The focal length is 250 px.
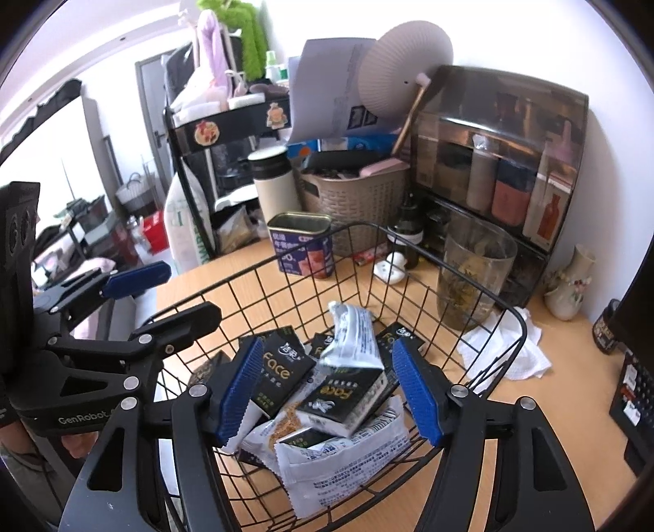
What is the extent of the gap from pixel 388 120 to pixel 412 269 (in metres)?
0.277

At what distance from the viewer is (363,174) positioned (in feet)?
1.101

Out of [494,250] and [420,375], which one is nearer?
[420,375]

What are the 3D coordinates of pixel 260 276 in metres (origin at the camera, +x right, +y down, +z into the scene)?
(-0.107, 0.003, 0.411)

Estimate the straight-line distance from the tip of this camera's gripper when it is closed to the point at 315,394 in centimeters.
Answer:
7.5

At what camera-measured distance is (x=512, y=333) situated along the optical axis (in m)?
0.245

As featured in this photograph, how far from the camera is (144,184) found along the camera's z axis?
2031mm

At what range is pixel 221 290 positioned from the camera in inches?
15.62

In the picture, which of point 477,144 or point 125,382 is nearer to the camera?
point 125,382

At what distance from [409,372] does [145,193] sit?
2.916 metres

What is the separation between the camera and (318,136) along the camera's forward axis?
359 millimetres

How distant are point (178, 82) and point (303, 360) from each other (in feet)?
3.976

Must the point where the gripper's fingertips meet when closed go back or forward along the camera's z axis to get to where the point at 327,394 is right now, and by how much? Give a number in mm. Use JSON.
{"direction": "forward", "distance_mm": 46}

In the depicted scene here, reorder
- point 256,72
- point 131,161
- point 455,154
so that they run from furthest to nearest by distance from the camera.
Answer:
point 131,161 → point 256,72 → point 455,154

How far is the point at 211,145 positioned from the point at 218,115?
2.15 inches

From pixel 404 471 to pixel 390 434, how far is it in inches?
2.91

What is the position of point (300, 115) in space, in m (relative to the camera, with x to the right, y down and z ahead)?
(-0.034, -0.222, 0.300)

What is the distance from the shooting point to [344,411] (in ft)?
0.513

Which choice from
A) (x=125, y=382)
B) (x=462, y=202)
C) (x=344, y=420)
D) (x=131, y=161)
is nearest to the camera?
(x=125, y=382)

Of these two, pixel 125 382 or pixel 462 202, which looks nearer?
pixel 125 382

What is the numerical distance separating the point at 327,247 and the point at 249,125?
0.866 feet

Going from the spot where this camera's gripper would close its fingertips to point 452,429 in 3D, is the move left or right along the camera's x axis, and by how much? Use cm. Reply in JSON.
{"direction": "right", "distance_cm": 3.8}

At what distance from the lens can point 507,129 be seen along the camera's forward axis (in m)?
0.200

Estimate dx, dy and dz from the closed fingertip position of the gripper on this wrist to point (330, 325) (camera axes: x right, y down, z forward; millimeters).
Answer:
(5, 28, 195)

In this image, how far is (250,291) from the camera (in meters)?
0.387

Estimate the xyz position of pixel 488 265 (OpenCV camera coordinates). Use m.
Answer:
(0.157, -0.009, 0.207)

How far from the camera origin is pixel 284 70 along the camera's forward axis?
46.5 cm
